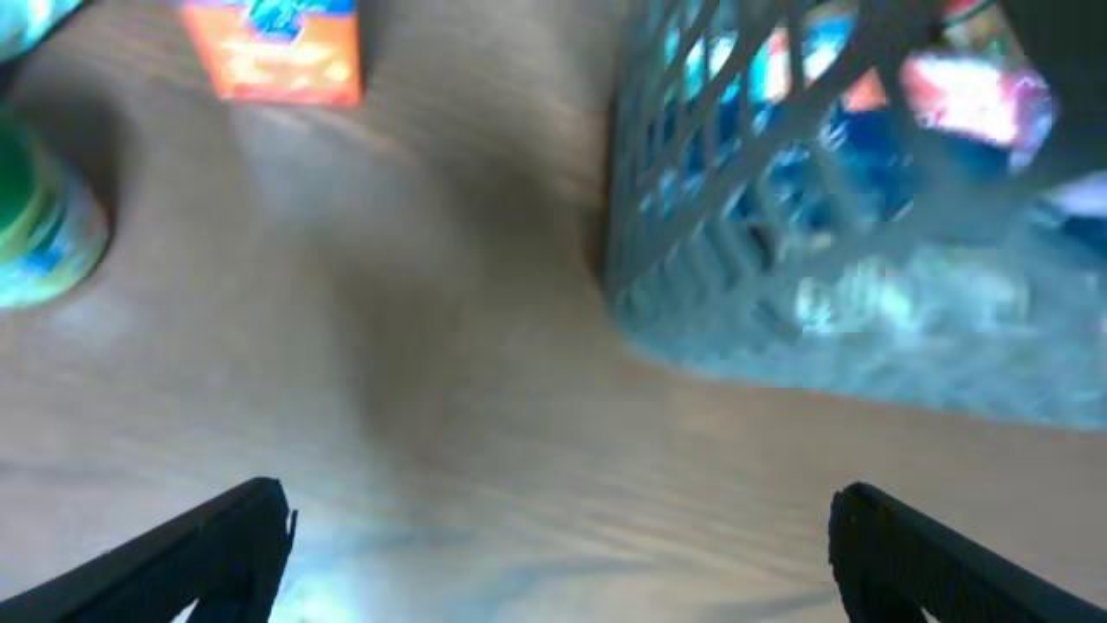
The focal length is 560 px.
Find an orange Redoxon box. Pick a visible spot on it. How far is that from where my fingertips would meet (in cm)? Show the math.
Where the fingertips would meet: pixel (552, 511), depth ≈ 9.5 cm
Orange Redoxon box: pixel (274, 44), depth ≈ 25.2 cm
Ahead = object depth − fingertip depth = 25.2 − 9.5 = 15.7 cm
Right of the fingertips ≈ -12.8 cm
Down from the fingertips ≈ -15.5 cm
Distance = √(ahead² + right² + down²) = √(15.7² + (-12.8)² + (-15.5)²) = 25.5 cm
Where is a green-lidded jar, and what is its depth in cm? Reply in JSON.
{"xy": [52, 213], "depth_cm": 21.1}
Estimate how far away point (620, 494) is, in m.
0.298
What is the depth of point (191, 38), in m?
0.287
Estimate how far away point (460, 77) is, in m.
0.328
